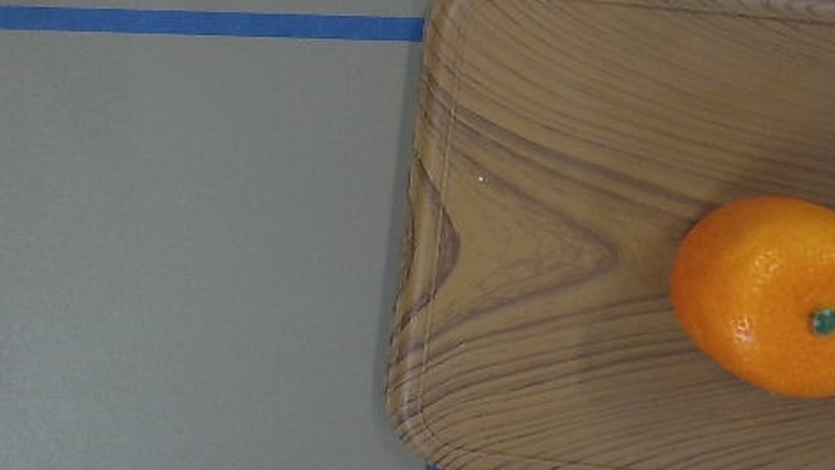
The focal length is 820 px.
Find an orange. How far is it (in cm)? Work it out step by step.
Position in the image: (772, 296)
Opposite edges: (771, 198), (771, 393)
Size in pixels = 393 - 198 = 195 px
True size: about 7.0 cm
Distance from the camera = focal length * true size / size in pixels = 820 * 7.0 / 195 = 29.4 cm
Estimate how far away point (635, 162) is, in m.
0.332
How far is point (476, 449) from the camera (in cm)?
34.8
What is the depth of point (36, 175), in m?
0.360
